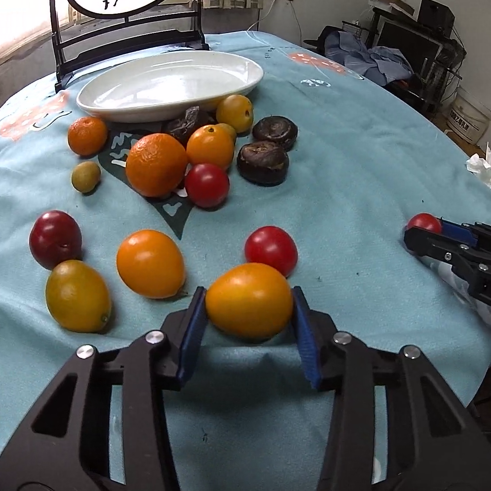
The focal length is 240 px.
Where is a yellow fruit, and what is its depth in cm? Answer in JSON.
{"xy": [248, 303], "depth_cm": 9.9}
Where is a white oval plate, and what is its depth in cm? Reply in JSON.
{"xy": [155, 88], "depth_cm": 28.2}
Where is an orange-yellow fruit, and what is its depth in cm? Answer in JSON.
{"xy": [157, 160], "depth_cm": 14.5}
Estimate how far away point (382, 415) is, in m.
0.080
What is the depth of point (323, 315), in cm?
9.2
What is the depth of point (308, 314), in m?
0.093
